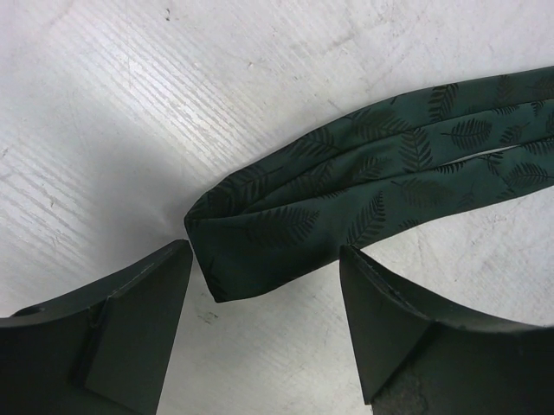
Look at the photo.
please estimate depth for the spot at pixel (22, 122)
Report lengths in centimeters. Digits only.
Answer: 12.9
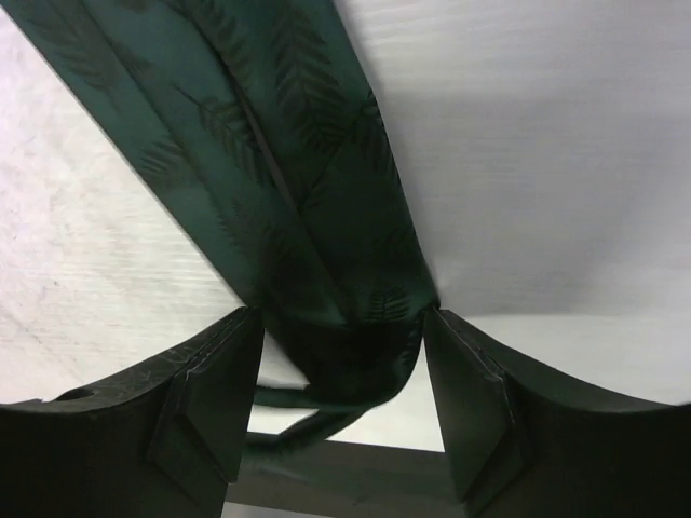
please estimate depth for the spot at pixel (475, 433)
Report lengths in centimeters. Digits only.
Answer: 9.6
